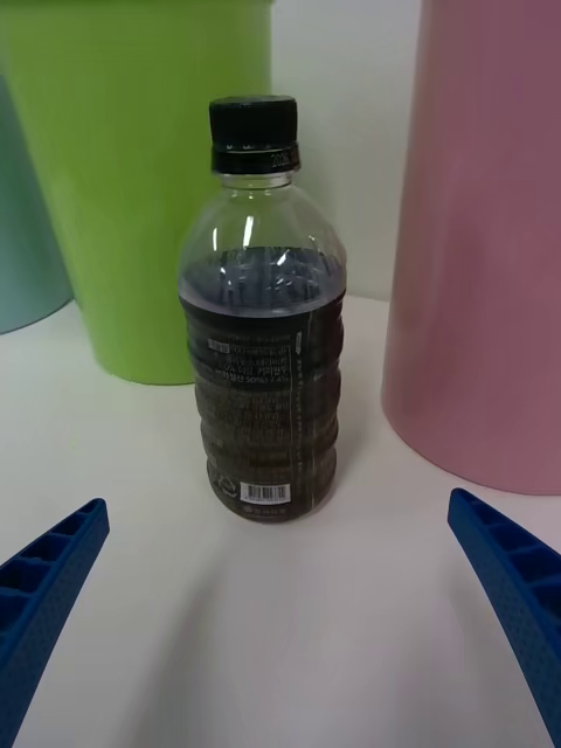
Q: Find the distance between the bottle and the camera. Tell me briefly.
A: Roughly 6.3 in from the viewpoint.
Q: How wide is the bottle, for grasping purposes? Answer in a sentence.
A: I'd put it at 2.4 in.
